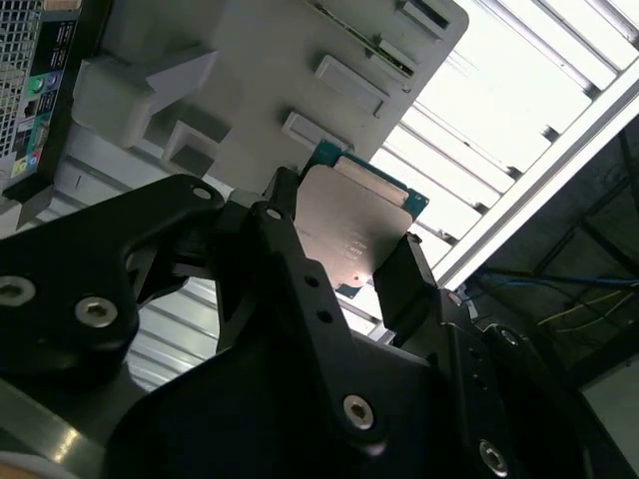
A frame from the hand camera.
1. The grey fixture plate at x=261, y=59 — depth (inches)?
Roughly 11.3 in.
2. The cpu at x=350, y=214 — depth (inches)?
Roughly 5.5 in.
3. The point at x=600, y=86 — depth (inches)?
Roughly 11.7 in.
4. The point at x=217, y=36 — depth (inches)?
Roughly 11.0 in.
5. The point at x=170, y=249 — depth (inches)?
Roughly 3.9 in.
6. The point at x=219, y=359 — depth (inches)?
Roughly 2.7 in.
